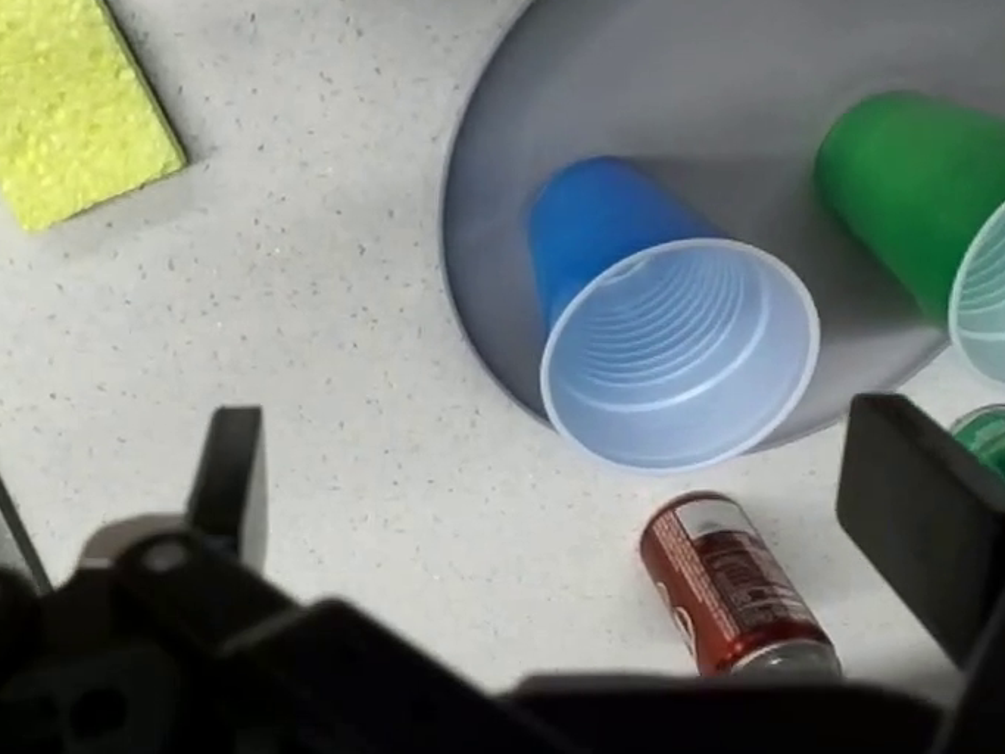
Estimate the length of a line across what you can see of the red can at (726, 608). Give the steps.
Actual span ~ 5.6 cm
Endpoints: (685, 635), (785, 570)
Span in pixels = sqrt((785 - 685)**2 + (635 - 570)**2) = 119 px
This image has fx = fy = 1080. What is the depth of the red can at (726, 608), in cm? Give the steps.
Depth = focal length * actual span / span in pixels = 1080 * 5.6 / 119 = 50.8 cm
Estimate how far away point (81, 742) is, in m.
0.116
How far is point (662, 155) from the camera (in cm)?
45.1
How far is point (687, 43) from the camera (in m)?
0.428
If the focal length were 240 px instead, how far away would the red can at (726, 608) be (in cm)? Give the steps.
Depth = focal length * actual span / span in pixels = 240 * 5.6 / 119 = 11.3 cm
